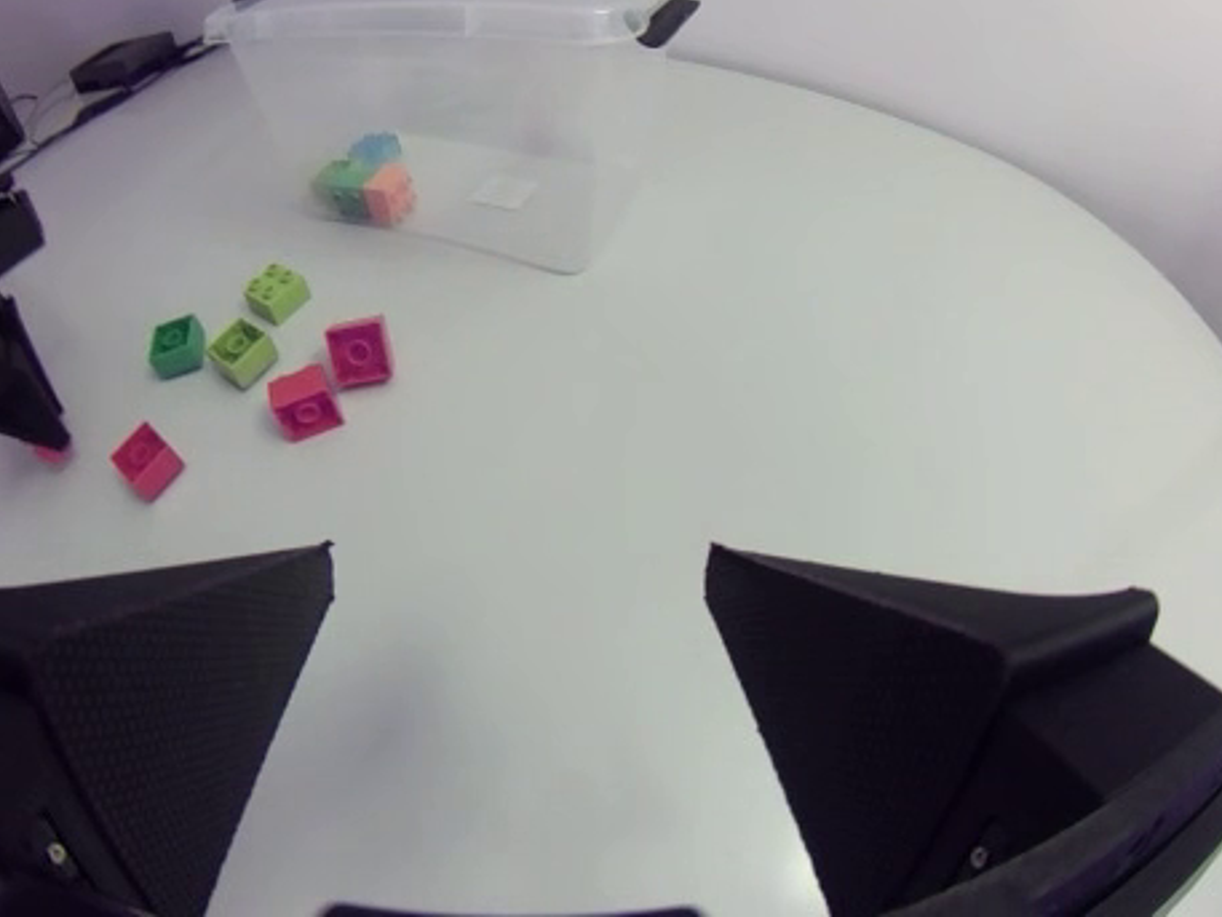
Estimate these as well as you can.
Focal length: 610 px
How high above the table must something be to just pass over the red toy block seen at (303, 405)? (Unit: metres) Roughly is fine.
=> 0.03 m
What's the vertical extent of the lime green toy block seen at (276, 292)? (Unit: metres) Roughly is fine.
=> 0.02 m
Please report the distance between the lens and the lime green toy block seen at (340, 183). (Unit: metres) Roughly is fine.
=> 0.39 m
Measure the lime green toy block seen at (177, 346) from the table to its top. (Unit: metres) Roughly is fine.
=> 0.02 m
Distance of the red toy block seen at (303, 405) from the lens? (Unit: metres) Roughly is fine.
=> 0.30 m
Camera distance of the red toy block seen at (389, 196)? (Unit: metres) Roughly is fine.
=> 0.39 m
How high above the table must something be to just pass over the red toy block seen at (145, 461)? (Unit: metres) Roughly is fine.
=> 0.02 m
